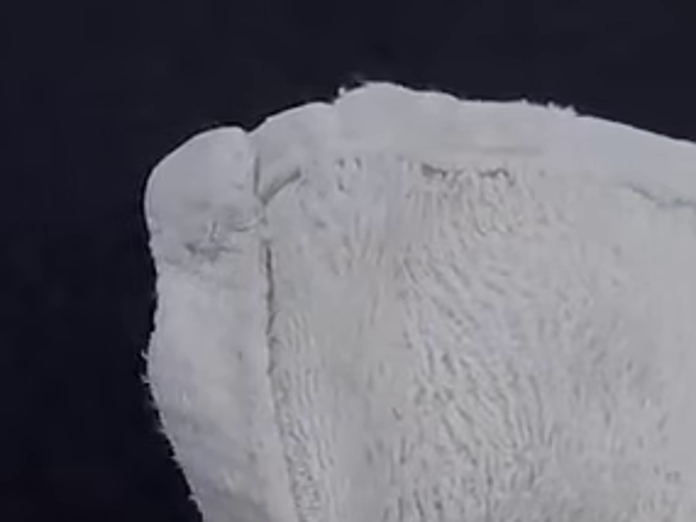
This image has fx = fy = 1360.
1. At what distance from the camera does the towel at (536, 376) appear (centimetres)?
~15.4 cm.
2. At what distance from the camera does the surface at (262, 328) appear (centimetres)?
~14.7 cm.
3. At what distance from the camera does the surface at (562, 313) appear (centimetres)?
~15.9 cm.
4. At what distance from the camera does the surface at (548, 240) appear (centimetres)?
~16.4 cm.
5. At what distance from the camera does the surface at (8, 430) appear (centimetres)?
~18.5 cm.
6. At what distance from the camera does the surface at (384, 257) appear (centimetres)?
~15.7 cm.
